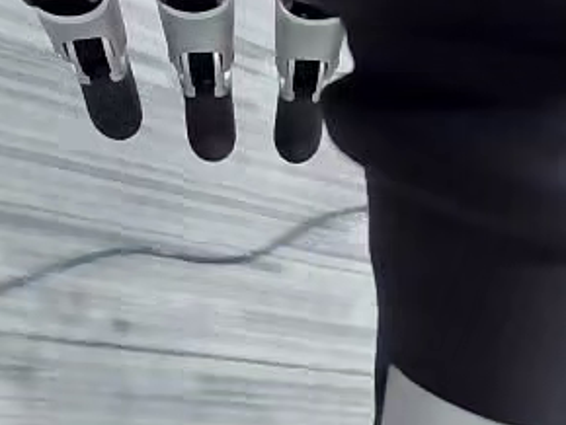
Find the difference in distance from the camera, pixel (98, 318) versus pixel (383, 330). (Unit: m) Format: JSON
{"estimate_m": 0.514}

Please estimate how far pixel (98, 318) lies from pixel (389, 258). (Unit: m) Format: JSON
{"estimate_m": 0.564}

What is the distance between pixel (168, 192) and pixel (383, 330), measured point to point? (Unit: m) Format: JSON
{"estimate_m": 0.602}

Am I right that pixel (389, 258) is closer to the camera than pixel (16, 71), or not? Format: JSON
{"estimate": true}

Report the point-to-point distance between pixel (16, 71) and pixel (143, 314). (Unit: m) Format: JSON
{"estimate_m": 0.281}

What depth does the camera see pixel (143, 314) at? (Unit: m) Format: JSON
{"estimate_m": 0.609}

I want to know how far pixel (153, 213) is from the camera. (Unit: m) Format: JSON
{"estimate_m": 0.644}

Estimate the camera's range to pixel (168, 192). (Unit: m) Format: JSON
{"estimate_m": 0.660}

